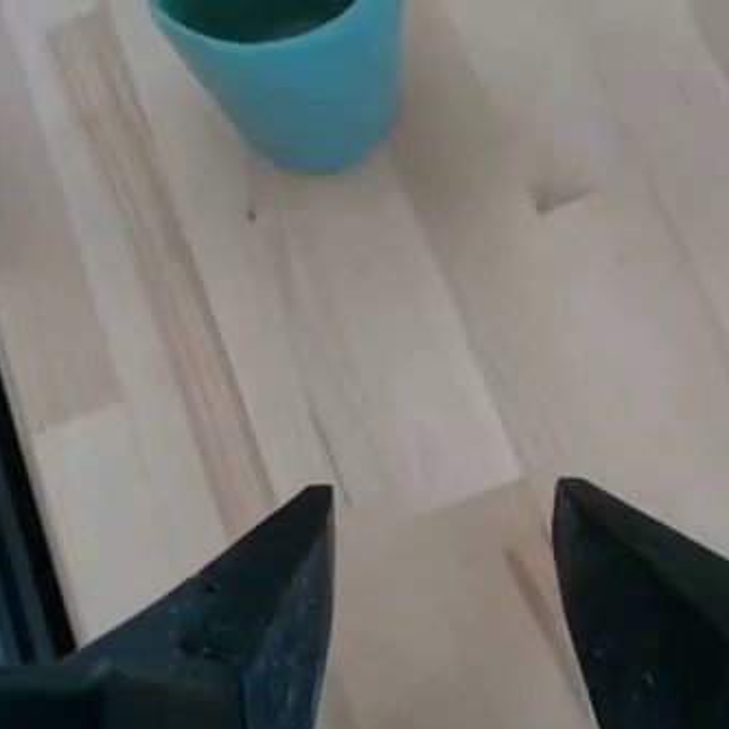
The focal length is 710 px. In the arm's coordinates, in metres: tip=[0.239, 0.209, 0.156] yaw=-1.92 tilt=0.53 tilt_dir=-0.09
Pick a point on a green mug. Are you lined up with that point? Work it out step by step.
Green mug: at (281, 68)
Where the gripper would land: (471, 508)
Error right in the image ≈ -0.054 m
Error up in the image ≈ 0.137 m
Image right, in the arm's axes = (cos(yaw), sin(yaw)) = (cos(-1.92), sin(-1.92)) = (-0.342, -0.940)
Image up, in the arm's axes = (-sin(yaw), cos(yaw)) = (0.940, -0.342)
Move = error right * image right + error up * image up = -0.054 * (-0.342, -0.940) + 0.137 * (0.940, -0.342) = (0.147, 0.004) m
New position = tip + move = (0.239, 0.209) + (0.147, 0.004) = (0.386, 0.213) m
Length of the move = sqrt(0.147^2 + 0.004^2) = 0.147 m
Lined up (within 0.02 m)? 0.147 >= 0.02, so no
